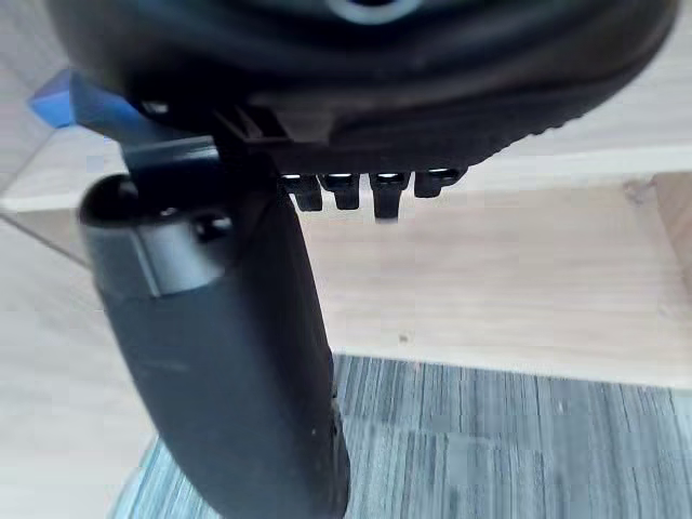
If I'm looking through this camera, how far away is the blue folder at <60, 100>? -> 33.4 centimetres.
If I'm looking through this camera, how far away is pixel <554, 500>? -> 43.7 centimetres.
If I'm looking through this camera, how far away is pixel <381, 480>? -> 49.7 centimetres.
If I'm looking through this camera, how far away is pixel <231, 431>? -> 6.4 centimetres.
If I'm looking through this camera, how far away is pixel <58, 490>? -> 48.4 centimetres.
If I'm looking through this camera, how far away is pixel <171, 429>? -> 6.4 centimetres.
